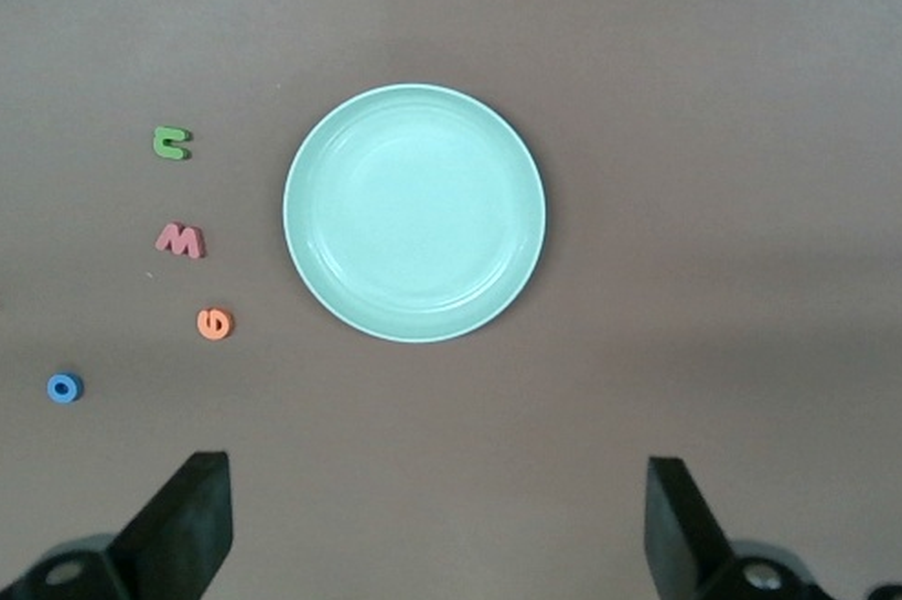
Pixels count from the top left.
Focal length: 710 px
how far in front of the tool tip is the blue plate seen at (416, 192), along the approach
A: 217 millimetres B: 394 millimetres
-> B
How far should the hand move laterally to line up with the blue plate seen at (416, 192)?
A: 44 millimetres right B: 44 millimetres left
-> B
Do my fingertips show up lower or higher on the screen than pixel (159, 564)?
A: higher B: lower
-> A
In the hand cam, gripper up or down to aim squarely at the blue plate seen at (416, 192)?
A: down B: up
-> B
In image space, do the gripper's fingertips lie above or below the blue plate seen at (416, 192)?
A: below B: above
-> A
